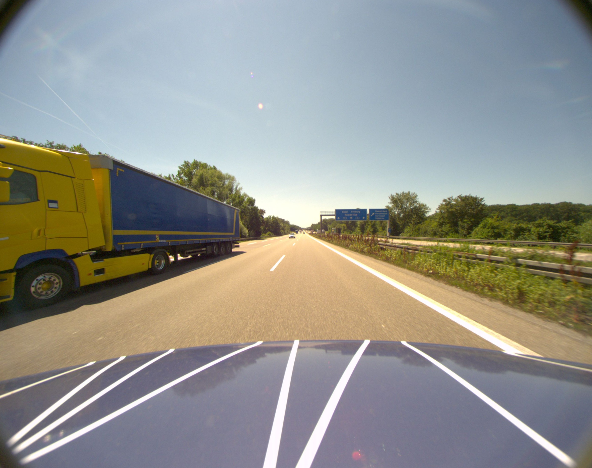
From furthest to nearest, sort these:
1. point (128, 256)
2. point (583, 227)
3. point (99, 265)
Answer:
point (583, 227)
point (128, 256)
point (99, 265)

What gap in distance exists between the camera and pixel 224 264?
11.8m

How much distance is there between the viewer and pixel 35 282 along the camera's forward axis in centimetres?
471

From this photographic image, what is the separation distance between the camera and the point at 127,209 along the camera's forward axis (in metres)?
7.14

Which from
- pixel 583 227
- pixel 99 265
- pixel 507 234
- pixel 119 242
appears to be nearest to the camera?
pixel 99 265

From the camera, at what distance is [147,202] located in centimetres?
807

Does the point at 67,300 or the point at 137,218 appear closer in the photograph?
the point at 67,300

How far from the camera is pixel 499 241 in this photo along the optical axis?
26054 mm

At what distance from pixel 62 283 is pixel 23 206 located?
198cm

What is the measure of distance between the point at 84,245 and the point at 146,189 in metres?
3.09

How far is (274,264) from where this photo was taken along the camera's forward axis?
11339 mm

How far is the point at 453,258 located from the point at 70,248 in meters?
11.2

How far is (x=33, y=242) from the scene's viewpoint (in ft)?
15.5

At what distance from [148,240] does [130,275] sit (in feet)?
4.85

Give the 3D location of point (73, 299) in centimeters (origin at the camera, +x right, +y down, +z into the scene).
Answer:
(-597, 170, 556)

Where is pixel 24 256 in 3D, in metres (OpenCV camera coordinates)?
(-5.96, 0.43, 4.54)

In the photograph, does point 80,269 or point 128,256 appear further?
point 128,256

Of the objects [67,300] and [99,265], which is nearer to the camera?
[67,300]

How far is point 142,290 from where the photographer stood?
21.9 feet

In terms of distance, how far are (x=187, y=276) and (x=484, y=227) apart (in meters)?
40.0

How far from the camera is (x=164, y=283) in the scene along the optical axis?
767 centimetres

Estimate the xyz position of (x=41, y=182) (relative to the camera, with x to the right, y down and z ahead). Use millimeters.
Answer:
(-6019, -1269, 4890)

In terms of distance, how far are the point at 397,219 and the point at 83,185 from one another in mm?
66554
